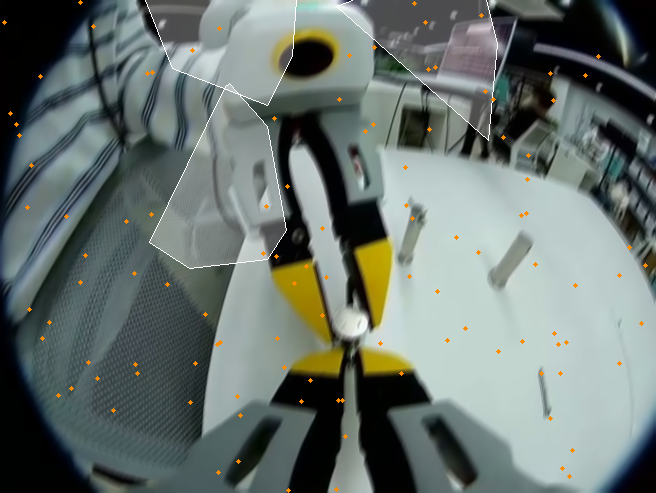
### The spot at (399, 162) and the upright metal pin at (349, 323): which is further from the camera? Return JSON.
{"value": "spot at (399, 162)"}

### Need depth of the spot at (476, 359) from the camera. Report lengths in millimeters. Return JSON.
{"value_mm": 141}

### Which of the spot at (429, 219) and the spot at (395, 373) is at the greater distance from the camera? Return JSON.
{"value": "spot at (429, 219)"}

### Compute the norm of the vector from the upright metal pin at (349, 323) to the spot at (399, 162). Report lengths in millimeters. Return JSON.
{"value_mm": 362}

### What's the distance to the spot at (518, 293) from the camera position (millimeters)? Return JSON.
{"value_mm": 180}

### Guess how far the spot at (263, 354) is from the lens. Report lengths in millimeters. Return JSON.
{"value_mm": 159}

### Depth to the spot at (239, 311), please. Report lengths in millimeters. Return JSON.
{"value_mm": 187}

